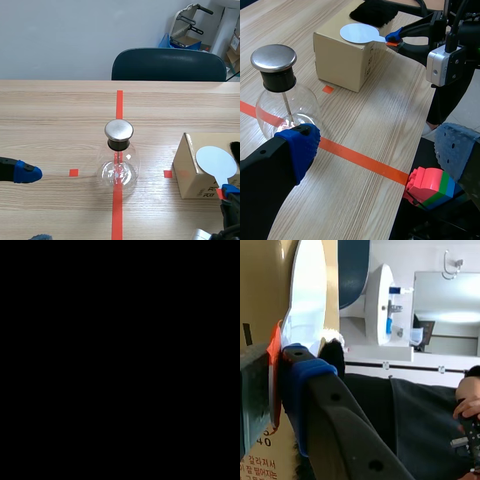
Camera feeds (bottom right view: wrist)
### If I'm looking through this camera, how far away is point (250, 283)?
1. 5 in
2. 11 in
1

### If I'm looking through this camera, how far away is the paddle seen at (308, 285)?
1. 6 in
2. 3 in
1

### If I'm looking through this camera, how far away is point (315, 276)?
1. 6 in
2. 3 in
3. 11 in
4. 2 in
1

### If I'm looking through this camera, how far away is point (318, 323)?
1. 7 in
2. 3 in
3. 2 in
1

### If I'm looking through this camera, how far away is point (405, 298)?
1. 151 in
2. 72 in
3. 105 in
3

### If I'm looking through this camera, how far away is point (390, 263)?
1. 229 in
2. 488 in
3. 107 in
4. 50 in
3

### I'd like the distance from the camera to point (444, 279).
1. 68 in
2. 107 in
2

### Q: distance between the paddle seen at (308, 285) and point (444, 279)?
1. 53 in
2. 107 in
2

